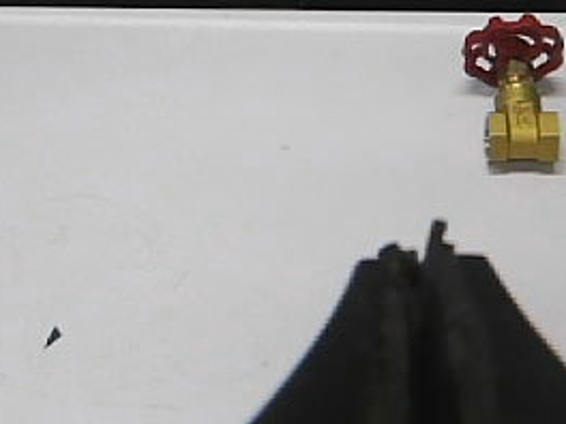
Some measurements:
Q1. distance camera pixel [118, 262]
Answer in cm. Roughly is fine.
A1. 47

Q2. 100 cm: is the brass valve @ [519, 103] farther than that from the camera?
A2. No.

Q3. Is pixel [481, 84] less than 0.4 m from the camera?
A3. No.

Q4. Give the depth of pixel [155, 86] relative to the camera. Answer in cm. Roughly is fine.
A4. 55

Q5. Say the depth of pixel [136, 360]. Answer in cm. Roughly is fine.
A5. 43

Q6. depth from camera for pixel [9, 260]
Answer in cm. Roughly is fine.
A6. 47

